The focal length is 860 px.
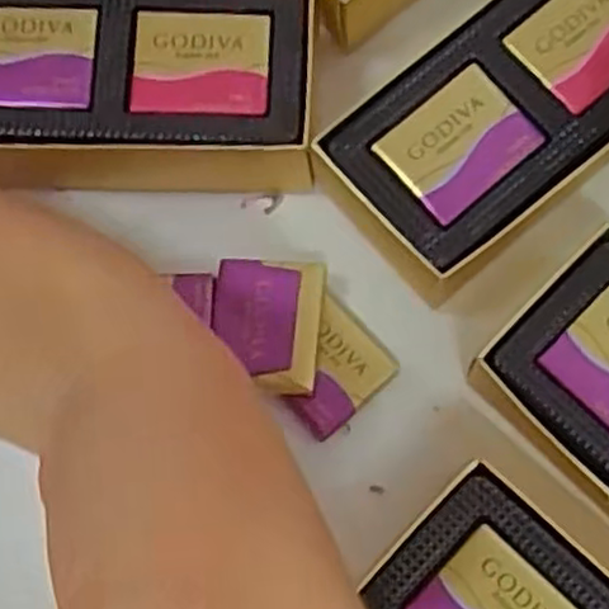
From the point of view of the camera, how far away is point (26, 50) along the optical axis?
0.265 metres

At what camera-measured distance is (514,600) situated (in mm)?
205

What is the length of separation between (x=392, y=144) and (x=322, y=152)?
0.065 ft

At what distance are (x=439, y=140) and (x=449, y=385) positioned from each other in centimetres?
7.1

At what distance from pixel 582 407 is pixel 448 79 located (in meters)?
0.101

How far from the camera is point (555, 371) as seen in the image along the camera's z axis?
8.80 inches

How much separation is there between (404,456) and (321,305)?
0.051 metres

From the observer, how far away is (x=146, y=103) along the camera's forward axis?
0.259 m

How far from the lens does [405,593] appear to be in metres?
0.210

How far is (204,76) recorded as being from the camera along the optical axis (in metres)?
0.258

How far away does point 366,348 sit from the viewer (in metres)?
0.256

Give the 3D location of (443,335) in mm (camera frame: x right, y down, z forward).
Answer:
(43, 10, 260)

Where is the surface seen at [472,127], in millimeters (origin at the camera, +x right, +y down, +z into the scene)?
(48, -49, 245)

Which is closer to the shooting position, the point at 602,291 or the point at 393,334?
the point at 602,291

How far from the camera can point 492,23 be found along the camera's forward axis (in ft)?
0.822

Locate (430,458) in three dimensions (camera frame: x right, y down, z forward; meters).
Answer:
(0.038, 0.046, 0.250)

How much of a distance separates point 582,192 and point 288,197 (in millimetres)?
92

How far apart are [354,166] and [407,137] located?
0.017m

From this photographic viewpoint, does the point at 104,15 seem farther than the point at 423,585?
Yes

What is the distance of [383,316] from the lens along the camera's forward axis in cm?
26.2
